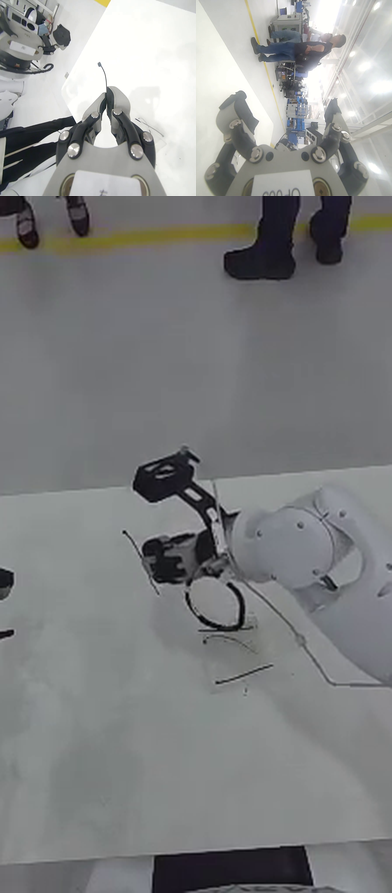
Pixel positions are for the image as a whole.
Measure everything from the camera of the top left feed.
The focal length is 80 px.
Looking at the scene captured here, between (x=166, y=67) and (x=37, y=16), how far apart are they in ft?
9.00

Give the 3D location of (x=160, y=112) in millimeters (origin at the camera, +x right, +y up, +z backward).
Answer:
(189, -42, -235)

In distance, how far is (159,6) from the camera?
21.2 cm

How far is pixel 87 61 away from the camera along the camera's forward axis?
0.40 meters

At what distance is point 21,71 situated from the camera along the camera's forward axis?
0.22 m

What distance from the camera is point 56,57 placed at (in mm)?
1810

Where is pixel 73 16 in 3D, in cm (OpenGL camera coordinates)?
(-44.7, 149.9, -145.2)

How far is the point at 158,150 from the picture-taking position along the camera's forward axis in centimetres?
24.4

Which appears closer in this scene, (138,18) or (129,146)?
(129,146)

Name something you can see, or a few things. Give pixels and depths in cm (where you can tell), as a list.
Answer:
- table [147, 46]: 24.3 cm
- zip tie [105, 74]

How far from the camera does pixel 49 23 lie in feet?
5.94

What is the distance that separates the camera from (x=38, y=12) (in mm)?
1827

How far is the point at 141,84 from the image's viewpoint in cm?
26.2

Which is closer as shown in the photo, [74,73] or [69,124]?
[74,73]

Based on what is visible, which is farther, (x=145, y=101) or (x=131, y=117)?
(x=131, y=117)

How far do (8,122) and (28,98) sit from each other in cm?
187.7

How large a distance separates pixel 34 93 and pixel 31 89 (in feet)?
0.80

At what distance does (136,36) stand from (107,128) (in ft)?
1.20
